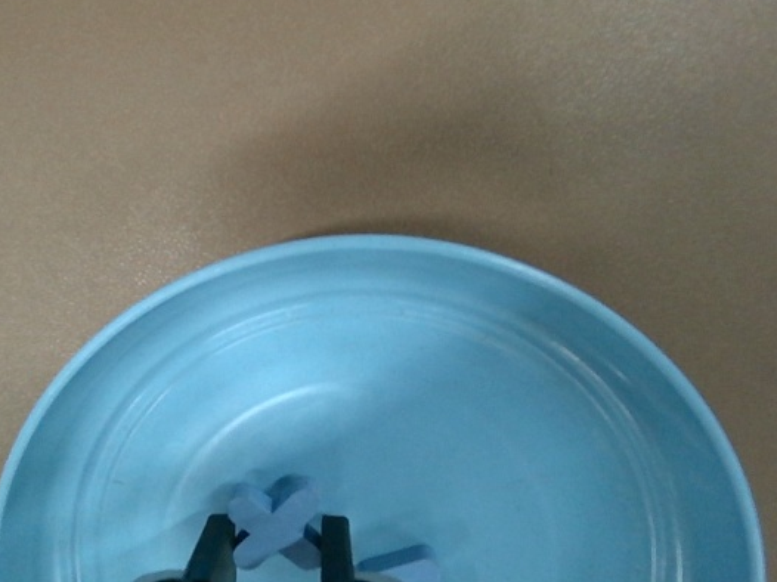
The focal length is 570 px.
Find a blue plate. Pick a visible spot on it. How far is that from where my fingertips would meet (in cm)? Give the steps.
Where the fingertips would meet: pixel (276, 569), depth ≈ 16.4 cm
Blue plate: pixel (473, 409), depth ≈ 15.8 cm
Forward = object depth − fingertip depth = 15.8 − 16.4 = -0.6 cm
Right of the fingertips ≈ 5.5 cm
Down from the fingertips ≈ -4.7 cm
Straight-line distance = √(forward² + right² + down²) = √((-0.6)² + 5.5² + (-4.7)²) = 7.3 cm
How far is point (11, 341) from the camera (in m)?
0.166
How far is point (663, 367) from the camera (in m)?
0.129
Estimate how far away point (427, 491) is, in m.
0.164
